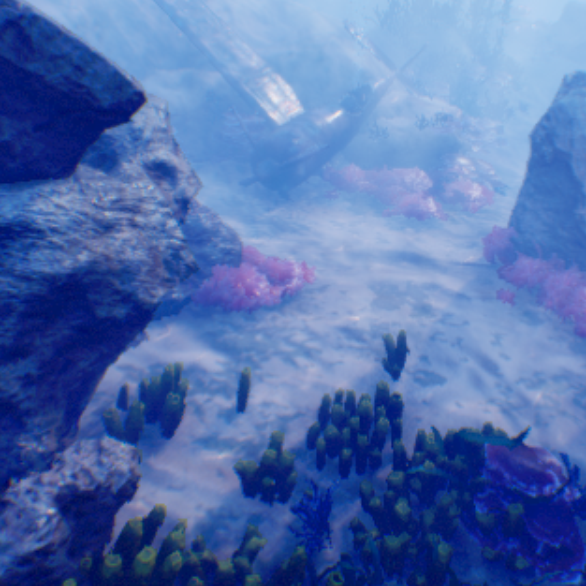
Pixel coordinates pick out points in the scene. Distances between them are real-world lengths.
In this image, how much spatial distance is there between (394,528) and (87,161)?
507 centimetres

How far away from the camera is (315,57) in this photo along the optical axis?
61.6 feet

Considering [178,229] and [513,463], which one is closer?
[513,463]

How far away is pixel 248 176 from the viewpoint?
15233 millimetres

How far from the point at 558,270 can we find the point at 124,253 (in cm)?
768

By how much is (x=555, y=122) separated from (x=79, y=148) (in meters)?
8.23

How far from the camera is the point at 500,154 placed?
21.4 metres

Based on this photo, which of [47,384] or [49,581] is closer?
[49,581]

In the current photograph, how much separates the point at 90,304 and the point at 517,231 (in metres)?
8.36

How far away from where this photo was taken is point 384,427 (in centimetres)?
702

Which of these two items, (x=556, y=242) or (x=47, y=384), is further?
(x=556, y=242)

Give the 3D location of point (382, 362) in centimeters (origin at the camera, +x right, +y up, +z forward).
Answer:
(131, -93, 845)

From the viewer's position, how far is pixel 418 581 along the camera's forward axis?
573cm

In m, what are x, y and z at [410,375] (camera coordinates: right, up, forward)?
(1.72, -1.13, 8.51)

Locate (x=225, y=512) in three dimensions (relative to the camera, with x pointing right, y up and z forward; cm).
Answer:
(-59, -216, 665)

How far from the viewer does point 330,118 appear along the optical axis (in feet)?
52.1

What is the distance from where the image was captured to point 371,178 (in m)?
16.0

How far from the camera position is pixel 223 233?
33.1ft

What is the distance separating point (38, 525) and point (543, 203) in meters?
9.58

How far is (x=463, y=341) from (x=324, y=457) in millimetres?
3251

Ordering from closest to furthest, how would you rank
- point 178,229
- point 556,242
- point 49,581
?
point 49,581 < point 178,229 < point 556,242

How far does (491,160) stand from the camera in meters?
20.9

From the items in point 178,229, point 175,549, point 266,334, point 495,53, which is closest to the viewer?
point 175,549
